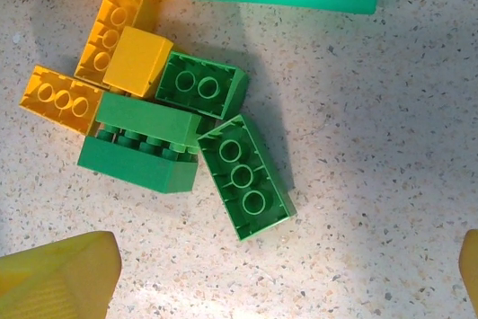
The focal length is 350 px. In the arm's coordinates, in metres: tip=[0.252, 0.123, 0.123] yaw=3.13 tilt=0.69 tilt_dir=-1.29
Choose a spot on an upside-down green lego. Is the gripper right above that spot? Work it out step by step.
Upside-down green lego: at (244, 176)
Spot straight below the gripper: (333, 216)
Offset right in the picture: about -0.050 m
Offset up in the picture: about 0.023 m
Picture right, in the arm's axes = (cos(yaw), sin(yaw)) = (cos(3.13), sin(3.13)) = (-1.000, 0.012)
Picture up, in the arm's axes = (-sin(yaw), cos(yaw)) = (-0.012, -1.000)
Move = offset right * picture right + offset up * picture up = -0.050 * (-1.000, 0.012) + 0.023 * (-0.012, -1.000) = (0.050, -0.024) m
Target = tip + move = (0.252, 0.123) + (0.050, -0.024) = (0.302, 0.099) m
Distance to move = sqrt(0.050^2 + (-0.024)^2) = 0.055 m
Lined up (within 0.02 m)? 0.055 >= 0.02, so no
